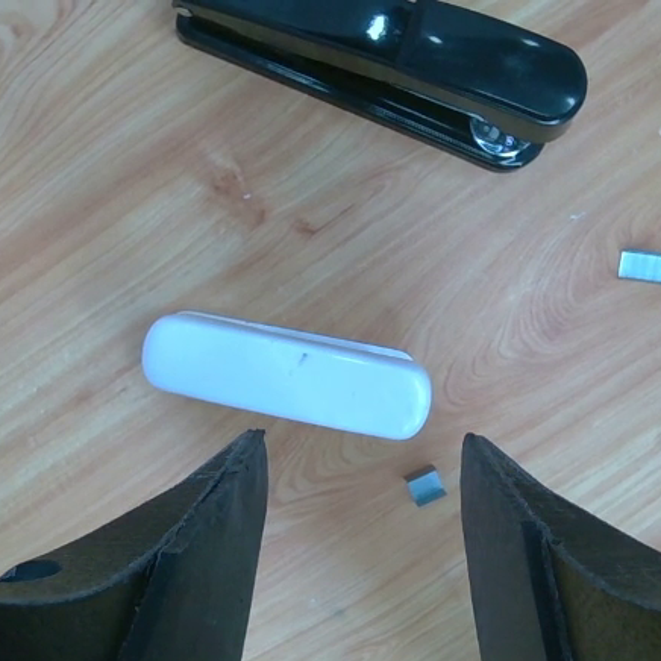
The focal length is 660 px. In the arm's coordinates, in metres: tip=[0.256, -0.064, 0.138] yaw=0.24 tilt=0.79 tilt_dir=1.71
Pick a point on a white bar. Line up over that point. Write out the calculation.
White bar: pixel (344, 385)
Spot straight below the gripper: (339, 396)
Offset right in the image ≈ 0.002 m
Offset up in the image ≈ 0.004 m
Image right, in the arm's axes = (cos(yaw), sin(yaw)) = (cos(0.24), sin(0.24)) = (0.971, 0.238)
Image up, in the arm's axes = (-sin(yaw), cos(yaw)) = (-0.238, 0.971)
Move = offset right · image right + offset up · image up = 0.002 · (0.971, 0.238) + 0.004 · (-0.238, 0.971) = (0.001, 0.004) m
Target = tip + move = (0.256, -0.064) + (0.001, 0.004) = (0.257, -0.060) m
Distance to move = √(0.001² + 0.004²) = 0.004 m
Lined up to begin with (within 0.02 m)? 0.004 < 0.02, so yes
